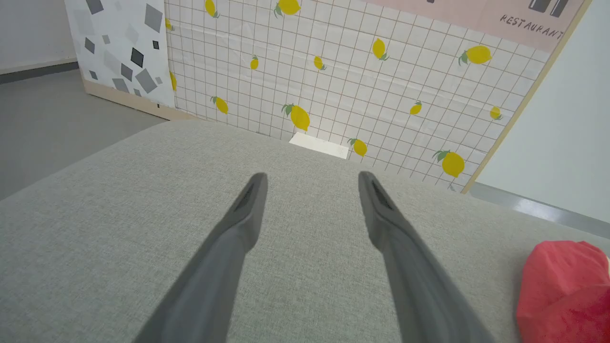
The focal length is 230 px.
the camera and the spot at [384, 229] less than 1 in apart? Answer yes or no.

No.

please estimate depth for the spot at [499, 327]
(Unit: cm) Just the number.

19.0

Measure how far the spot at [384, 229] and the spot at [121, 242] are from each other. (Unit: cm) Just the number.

22.9

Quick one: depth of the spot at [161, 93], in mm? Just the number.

1020

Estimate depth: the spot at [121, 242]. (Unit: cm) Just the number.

19.9

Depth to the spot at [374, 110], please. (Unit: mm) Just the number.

823

